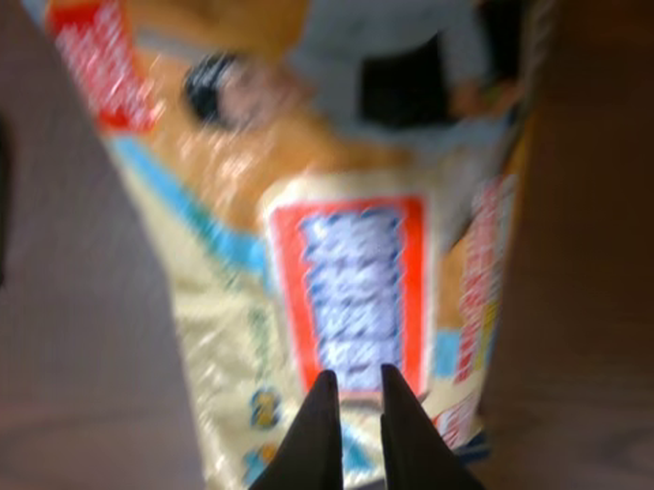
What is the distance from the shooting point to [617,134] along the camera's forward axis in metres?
0.152

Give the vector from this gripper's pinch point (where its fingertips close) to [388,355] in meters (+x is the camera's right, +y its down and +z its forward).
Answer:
(0.017, 0.003, 0.053)

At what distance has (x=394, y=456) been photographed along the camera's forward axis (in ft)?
0.224

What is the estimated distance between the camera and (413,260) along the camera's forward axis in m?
0.128

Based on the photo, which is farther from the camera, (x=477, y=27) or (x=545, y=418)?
(x=545, y=418)

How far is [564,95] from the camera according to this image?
0.476ft

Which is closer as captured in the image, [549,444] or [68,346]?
[68,346]

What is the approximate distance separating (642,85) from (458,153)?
0.275 feet

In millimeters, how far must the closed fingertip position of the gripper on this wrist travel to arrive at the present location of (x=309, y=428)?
29

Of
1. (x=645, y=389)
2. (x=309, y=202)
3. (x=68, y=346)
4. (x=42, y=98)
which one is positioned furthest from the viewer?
(x=645, y=389)

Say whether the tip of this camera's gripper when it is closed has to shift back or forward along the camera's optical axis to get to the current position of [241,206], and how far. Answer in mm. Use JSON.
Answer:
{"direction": "forward", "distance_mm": 26}

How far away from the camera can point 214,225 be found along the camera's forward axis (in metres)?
0.126

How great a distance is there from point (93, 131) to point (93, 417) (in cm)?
14.3

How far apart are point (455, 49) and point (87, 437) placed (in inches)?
9.39

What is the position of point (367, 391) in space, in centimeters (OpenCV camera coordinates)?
(1.4, 5.2, 15.6)

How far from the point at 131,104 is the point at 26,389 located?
166 mm

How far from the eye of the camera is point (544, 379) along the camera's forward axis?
212mm

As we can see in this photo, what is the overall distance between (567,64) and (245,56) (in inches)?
4.19

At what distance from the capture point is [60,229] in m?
0.166

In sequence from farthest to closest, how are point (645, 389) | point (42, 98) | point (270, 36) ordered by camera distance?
point (645, 389) > point (42, 98) > point (270, 36)

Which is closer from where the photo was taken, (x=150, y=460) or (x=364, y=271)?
(x=364, y=271)

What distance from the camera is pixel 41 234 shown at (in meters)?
0.167

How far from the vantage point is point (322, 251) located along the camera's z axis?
0.126 meters

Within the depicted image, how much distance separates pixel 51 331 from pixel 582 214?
22.2cm

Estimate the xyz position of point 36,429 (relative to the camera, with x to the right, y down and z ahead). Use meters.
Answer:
(-0.141, 0.090, 0.219)

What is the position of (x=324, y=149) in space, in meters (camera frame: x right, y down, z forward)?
(0.000, -0.024, 0.110)

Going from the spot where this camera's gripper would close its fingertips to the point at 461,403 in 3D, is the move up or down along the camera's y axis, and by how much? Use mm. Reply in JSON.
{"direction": "down", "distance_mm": 27}
